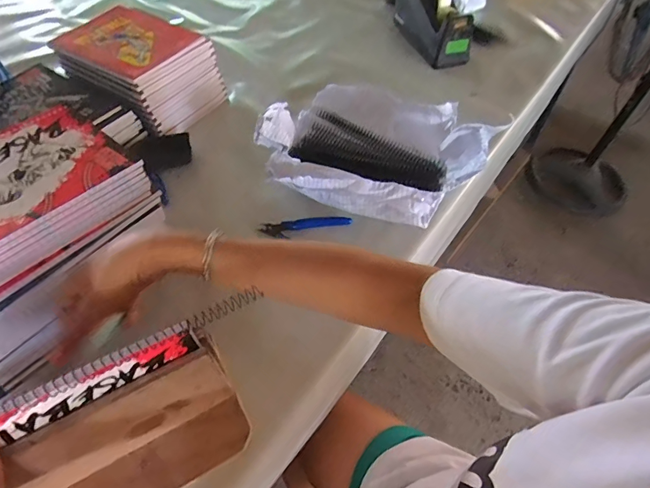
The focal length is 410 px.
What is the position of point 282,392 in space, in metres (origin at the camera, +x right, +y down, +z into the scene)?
(-0.045, 0.156, 0.433)

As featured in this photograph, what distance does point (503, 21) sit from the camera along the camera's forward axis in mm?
913

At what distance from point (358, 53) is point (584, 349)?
77.1cm

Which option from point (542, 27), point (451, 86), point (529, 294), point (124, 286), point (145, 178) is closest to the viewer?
point (529, 294)

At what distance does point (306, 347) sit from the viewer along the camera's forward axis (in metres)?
0.45

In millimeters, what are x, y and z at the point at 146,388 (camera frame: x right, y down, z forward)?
(-146, 118, 337)

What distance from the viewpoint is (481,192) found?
126.4 cm

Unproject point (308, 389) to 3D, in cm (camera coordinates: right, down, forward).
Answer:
(-1.8, 15.6, 44.3)

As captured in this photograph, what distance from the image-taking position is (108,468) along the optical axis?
0.39m

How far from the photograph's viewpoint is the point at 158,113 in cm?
62.0

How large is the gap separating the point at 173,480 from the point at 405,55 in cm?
77.4

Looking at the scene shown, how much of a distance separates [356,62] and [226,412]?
0.72 meters

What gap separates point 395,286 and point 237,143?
1.412 ft

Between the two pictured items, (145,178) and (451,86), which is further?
(451,86)

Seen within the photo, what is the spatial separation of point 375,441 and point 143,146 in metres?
0.56

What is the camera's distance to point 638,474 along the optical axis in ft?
0.64

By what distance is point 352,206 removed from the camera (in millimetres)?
538

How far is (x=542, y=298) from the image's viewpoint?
0.27m

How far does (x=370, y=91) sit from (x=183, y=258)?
0.49 meters

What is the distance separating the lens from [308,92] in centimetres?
73.8

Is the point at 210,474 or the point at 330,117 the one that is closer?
the point at 210,474

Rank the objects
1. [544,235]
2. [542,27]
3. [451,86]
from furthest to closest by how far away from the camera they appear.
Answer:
[544,235], [542,27], [451,86]

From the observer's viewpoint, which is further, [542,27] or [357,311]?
[542,27]
